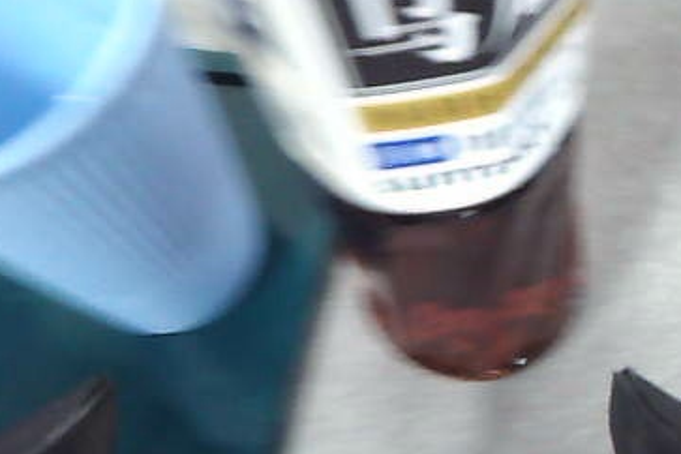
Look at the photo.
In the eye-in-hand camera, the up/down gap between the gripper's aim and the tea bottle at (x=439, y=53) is 1.9 in up.
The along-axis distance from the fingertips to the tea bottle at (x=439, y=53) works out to 0.6 in.
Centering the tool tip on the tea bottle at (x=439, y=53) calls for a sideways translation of 0.4 in right.
